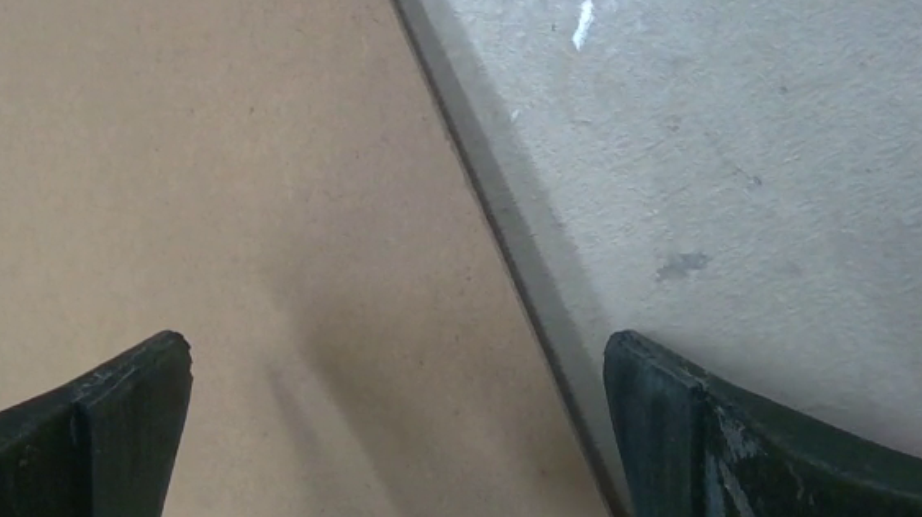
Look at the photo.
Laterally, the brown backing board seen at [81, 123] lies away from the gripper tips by 9 centimetres left.
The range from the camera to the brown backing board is 21 centimetres.
